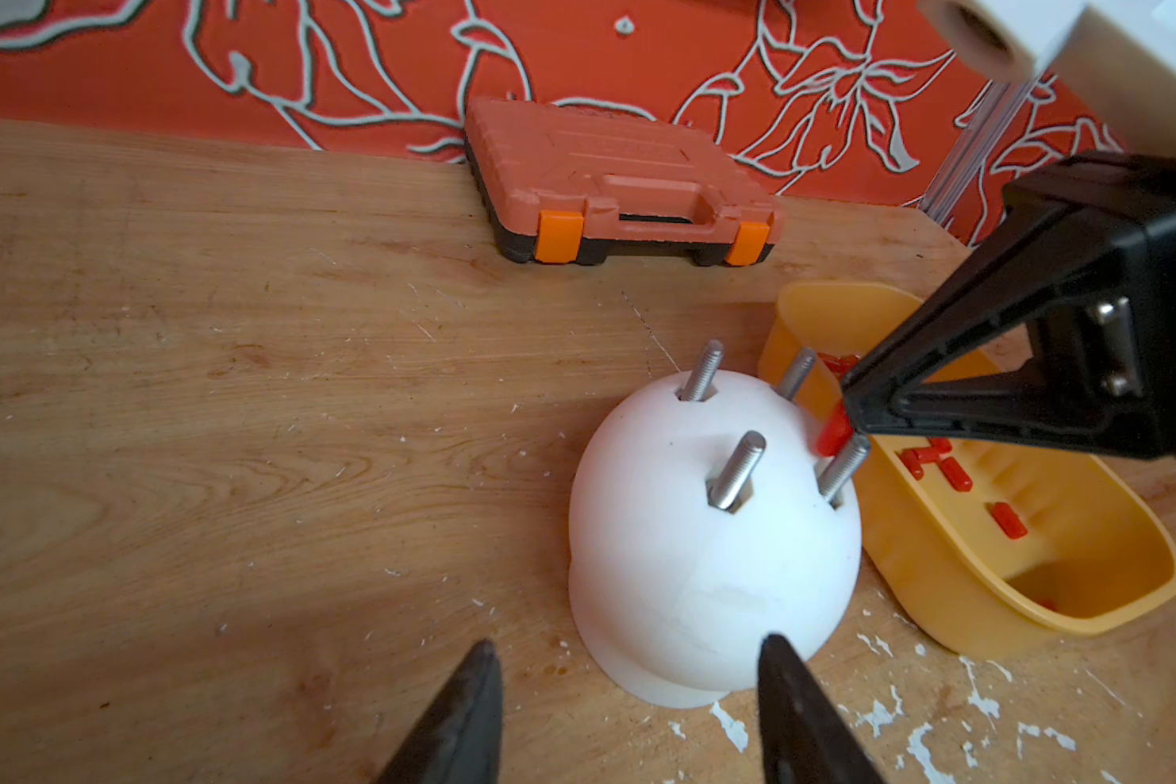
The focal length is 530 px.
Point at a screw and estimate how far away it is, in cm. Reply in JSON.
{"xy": [723, 490], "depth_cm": 16.8}
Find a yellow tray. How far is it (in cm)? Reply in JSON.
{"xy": [977, 586], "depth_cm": 24.6}
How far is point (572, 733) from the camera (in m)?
0.210
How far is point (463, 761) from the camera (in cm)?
7.5
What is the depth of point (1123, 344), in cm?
14.1
